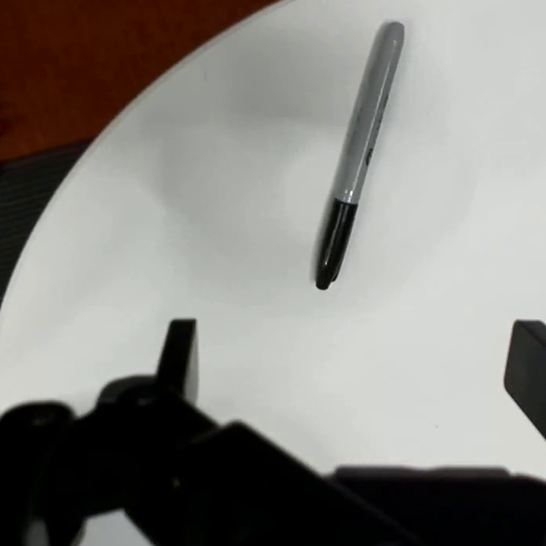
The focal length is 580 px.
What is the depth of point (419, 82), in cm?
27.8
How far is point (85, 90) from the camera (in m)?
0.944
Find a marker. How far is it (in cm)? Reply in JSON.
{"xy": [386, 51], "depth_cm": 26.0}
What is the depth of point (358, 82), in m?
0.277
